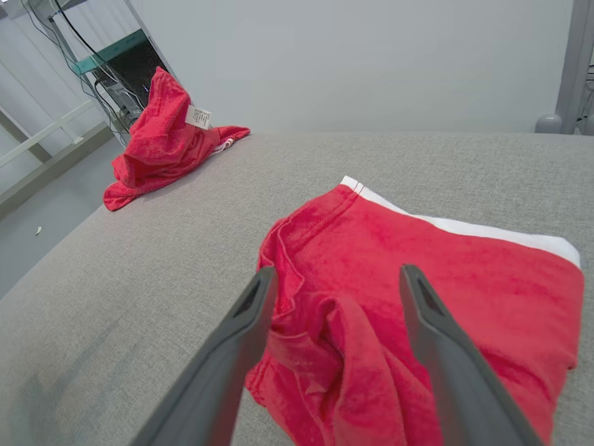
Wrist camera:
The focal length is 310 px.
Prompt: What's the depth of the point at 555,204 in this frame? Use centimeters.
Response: 18.9

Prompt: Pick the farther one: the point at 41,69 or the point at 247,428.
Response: point at 41,69

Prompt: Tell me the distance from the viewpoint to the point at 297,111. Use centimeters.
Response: 79.8

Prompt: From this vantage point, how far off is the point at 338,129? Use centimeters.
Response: 75.9

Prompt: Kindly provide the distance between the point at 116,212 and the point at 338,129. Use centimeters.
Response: 50.7

